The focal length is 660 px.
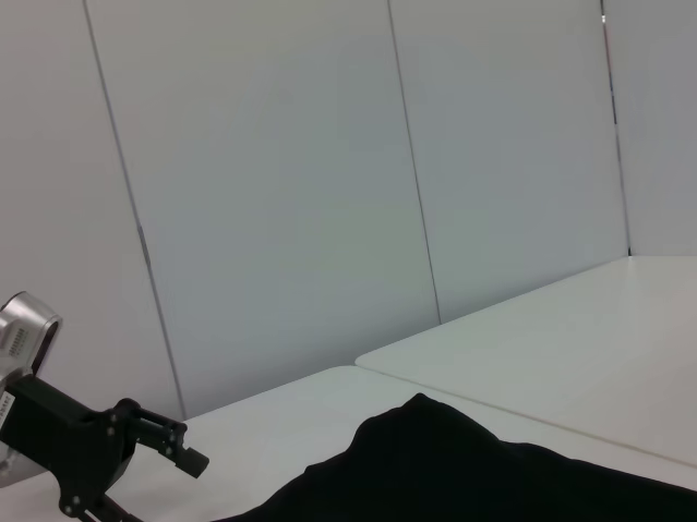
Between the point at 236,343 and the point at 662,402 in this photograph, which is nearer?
the point at 662,402

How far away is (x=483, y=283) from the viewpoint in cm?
102.7

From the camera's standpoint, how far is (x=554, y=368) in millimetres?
700

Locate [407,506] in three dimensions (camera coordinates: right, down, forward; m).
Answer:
(0.041, 0.171, 0.463)

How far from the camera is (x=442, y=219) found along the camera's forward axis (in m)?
0.981

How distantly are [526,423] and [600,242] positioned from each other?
63.5cm

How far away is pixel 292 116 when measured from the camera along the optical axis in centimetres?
85.8

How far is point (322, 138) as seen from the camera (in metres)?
0.880

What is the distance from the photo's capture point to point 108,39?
75.3 centimetres

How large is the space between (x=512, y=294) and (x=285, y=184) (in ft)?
1.389

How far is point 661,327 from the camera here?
768 mm

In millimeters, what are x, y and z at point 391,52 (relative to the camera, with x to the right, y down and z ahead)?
(59, -287, 915)

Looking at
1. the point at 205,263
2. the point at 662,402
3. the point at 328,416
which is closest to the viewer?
the point at 662,402

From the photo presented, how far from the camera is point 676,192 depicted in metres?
1.062

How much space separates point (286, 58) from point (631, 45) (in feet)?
1.895

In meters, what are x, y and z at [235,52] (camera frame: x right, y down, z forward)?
(-0.139, -0.256, 0.818)

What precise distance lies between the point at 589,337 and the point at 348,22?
0.507 metres

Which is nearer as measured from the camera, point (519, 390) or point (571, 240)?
point (519, 390)

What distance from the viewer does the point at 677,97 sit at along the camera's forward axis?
1.019 m

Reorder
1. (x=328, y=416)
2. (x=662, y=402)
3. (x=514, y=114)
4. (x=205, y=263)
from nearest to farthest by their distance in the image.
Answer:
(x=662, y=402) → (x=328, y=416) → (x=205, y=263) → (x=514, y=114)

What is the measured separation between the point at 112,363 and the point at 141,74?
0.338 metres

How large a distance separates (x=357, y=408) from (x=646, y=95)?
0.728 metres

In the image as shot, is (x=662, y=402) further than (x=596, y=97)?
No
